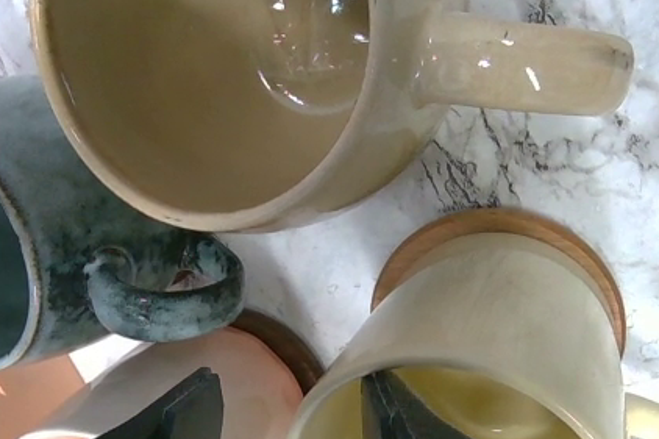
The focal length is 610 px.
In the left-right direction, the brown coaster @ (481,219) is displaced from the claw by 2.5 inches to the right.
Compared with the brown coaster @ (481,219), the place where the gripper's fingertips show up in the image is lower.
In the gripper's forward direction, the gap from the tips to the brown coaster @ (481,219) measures 2.9 inches.
